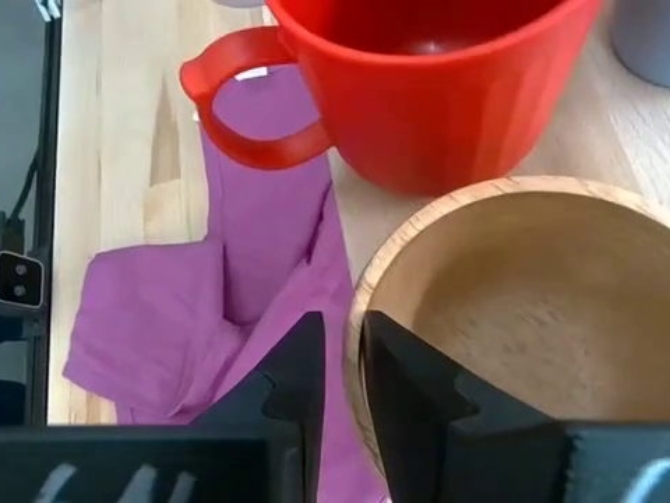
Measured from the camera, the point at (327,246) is 33cm away.
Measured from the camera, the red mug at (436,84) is 10cm away.
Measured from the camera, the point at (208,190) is 37cm away.
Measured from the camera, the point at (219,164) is 38cm away.
